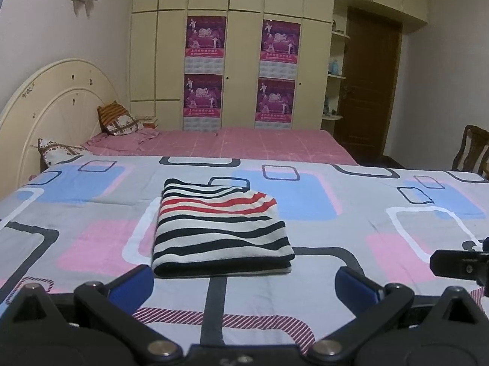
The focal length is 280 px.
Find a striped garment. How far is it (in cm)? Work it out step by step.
Location: (220, 232)
Edge pixels: (155, 229), (285, 224)
Span in the image = sqrt((285 - 155)**2 + (229 - 224)**2) = 130 px
Real span ~ 22.6 cm
Depth = focal length * real span / span in the image = 280 * 22.6 / 130 = 48.7 cm
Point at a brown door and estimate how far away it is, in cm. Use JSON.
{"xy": [369, 82], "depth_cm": 324.9}
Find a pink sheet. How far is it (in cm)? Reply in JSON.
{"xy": [252, 142], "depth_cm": 199.4}
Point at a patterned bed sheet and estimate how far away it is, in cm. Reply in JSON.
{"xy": [384, 225], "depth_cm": 61.1}
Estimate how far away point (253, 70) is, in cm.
270.5
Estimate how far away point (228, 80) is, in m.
2.734
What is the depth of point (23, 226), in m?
0.463
